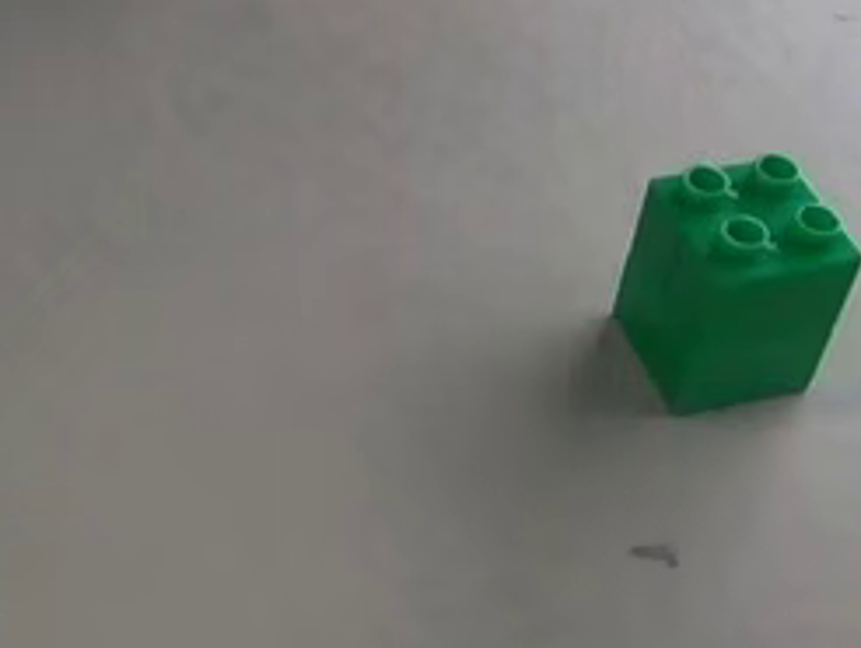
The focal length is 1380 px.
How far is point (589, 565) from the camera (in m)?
0.243
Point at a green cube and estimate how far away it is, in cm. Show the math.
Pixel: (743, 267)
Endpoints: (717, 165), (760, 396)
Span in the image = sqrt((760 - 717)^2 + (396 - 165)^2) = 235 px
Physical span: about 4.6 cm
Distance = focal length * physical span / span in the image = 1380 * 4.6 / 235 = 27.0 cm
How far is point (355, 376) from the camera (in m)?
0.272
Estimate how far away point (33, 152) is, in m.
0.316
